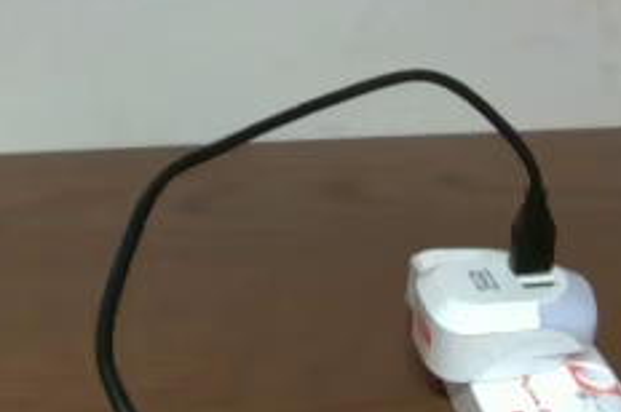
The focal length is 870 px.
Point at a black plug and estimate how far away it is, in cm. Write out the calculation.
Location: (531, 228)
Endpoints: (532, 188), (532, 274)
Span in the image = 274 − 188 = 86 px
Physical span ≈ 3.4 cm
Depth = focal length × physical span ÷ span in the image = 870 × 3.4 ÷ 86 = 34.4 cm
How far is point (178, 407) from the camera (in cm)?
37.2
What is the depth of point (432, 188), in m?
0.542
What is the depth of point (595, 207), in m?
0.518
